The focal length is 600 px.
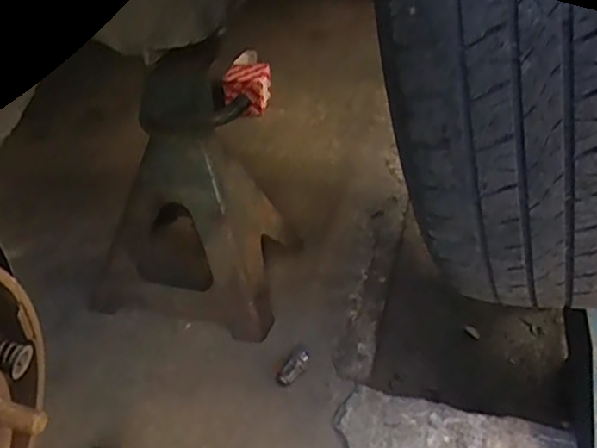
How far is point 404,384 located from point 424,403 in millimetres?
106

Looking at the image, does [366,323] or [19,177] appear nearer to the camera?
[366,323]

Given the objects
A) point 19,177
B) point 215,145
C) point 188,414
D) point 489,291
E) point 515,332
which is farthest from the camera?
point 19,177

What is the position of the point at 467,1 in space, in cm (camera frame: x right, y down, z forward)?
(10.5, -13.9, 37.5)

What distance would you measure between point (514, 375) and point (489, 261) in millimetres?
414

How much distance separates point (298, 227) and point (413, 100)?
1.930ft

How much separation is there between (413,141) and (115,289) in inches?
21.52

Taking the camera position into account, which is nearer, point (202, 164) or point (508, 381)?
point (202, 164)

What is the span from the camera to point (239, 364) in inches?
30.55

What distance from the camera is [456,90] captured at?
40.4 centimetres

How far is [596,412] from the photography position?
2.072 ft

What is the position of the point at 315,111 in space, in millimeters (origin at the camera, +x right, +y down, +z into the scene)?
(40, -259, 1387)

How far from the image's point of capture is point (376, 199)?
1.08 m

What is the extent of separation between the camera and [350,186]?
1.15 metres

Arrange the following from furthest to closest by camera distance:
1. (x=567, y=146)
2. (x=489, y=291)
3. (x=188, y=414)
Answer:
1. (x=188, y=414)
2. (x=489, y=291)
3. (x=567, y=146)

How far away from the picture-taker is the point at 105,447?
2.229 feet

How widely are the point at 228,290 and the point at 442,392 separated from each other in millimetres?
323

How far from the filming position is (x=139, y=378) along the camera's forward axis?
751 millimetres

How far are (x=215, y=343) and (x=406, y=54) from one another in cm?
51.5

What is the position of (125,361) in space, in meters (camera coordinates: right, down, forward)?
(-0.223, 0.177, 0.776)

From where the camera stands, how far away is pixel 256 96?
132.2 cm

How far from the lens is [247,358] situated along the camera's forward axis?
78.7cm

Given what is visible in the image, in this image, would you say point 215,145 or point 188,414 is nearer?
point 188,414
